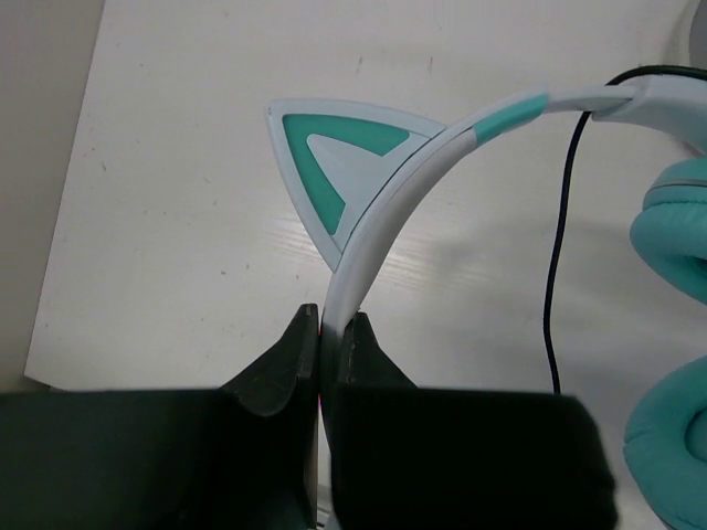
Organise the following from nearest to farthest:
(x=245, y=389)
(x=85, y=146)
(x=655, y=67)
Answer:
(x=245, y=389) → (x=655, y=67) → (x=85, y=146)

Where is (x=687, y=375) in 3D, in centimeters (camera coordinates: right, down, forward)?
(12.4, 4.0, 16.0)

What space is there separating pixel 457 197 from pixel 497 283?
0.078 meters

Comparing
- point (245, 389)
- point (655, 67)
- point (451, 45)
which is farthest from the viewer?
point (451, 45)

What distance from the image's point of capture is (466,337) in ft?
1.159

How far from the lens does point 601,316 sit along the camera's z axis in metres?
0.329

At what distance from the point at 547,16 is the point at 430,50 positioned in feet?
0.317

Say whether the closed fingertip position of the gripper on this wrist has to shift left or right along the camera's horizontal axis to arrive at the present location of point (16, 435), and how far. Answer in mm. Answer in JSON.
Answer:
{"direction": "left", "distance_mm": 19}

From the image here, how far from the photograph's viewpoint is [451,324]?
0.357 m

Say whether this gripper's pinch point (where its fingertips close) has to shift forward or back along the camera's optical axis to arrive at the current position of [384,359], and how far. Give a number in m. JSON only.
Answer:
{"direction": "back", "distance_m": 0.051}

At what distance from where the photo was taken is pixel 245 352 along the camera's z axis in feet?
1.318

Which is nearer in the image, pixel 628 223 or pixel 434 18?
pixel 628 223

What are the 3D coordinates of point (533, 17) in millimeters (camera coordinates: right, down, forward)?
(148, -208, 354)

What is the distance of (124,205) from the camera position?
44.5 centimetres

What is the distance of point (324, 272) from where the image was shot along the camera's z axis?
387 millimetres

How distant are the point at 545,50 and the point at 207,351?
1.301 ft

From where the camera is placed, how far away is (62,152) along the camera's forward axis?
458 mm

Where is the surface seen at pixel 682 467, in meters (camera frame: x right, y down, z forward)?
(0.112, 0.068, 0.147)

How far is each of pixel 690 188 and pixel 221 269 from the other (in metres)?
0.362

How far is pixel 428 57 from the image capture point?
14.75 inches

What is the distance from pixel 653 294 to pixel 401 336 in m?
0.193

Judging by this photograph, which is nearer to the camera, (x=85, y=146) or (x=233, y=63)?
(x=233, y=63)

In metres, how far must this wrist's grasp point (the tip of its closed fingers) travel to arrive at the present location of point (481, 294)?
0.231

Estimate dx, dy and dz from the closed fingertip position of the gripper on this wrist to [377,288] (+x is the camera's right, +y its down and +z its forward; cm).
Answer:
(2.6, 0.0, 22.5)

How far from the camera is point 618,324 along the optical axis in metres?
0.326

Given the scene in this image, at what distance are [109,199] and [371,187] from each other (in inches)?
16.40
